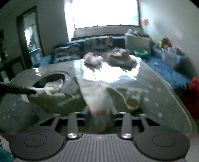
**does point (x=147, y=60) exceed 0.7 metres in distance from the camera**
Yes.

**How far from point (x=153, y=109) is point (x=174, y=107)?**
Around 0.09 metres.

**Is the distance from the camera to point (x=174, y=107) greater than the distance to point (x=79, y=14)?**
No.

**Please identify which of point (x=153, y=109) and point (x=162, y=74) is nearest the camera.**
Point (x=153, y=109).

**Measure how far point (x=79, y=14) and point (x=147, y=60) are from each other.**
Around 2.34 metres.

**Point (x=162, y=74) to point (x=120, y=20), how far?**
Around 2.25 metres.

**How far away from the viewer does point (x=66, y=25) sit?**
Around 1.70 metres.

